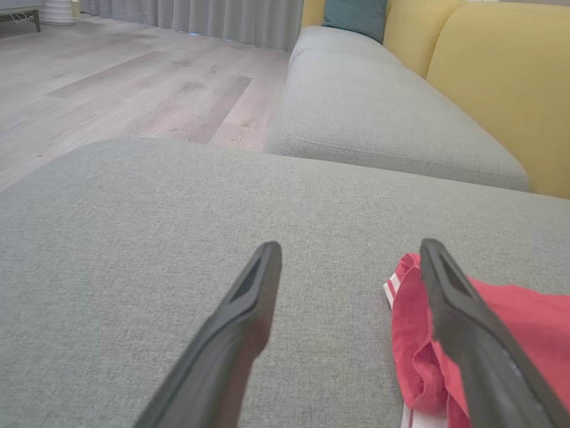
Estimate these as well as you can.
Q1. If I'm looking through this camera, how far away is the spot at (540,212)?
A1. ~16.1 in.

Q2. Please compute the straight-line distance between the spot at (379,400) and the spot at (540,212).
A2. ~14.4 in.

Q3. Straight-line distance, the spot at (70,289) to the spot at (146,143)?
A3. ~10.9 in.

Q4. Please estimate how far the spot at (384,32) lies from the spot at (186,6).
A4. ~78.3 in.

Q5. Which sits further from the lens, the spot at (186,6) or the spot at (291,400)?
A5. The spot at (186,6).

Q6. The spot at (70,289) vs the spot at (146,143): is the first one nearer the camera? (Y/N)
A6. Y.

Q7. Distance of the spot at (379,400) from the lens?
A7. ~7.9 in.

